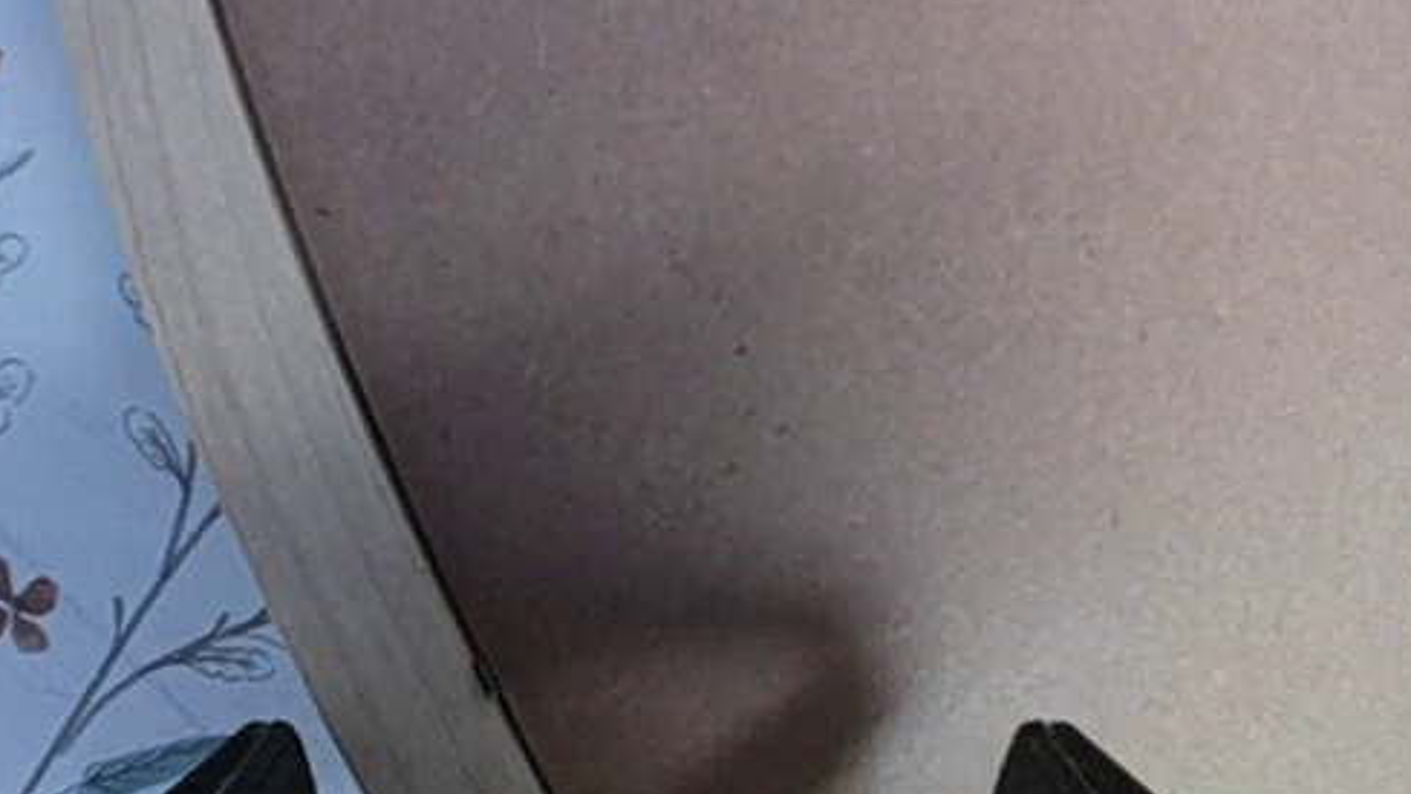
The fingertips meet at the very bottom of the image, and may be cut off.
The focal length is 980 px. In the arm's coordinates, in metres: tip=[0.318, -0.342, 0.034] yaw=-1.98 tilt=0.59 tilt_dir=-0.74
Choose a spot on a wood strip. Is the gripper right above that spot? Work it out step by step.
Wood strip: at (437, 755)
Spot straight below the gripper: (637, 747)
Gap right in the picture ≈ -0.023 m
Gap up in the picture ≈ 0.002 m
Picture right, in the arm's axes = (cos(yaw), sin(yaw)) = (cos(-1.98), sin(-1.98)) = (-0.398, -0.917)
Picture up, in the arm's axes = (-sin(yaw), cos(yaw)) = (0.917, -0.398)
Move = gap right * picture right + gap up * picture up = -0.023 * (-0.398, -0.917) + 0.002 * (0.917, -0.398) = (0.011, 0.020) m
Goal = tip + move = (0.318, -0.342) + (0.011, 0.020) = (0.329, -0.322) m
Length of the move = sqrt(0.011^2 + 0.020^2) = 0.023 m
Lined up (within 0.02 m)? 0.023 >= 0.02, so no
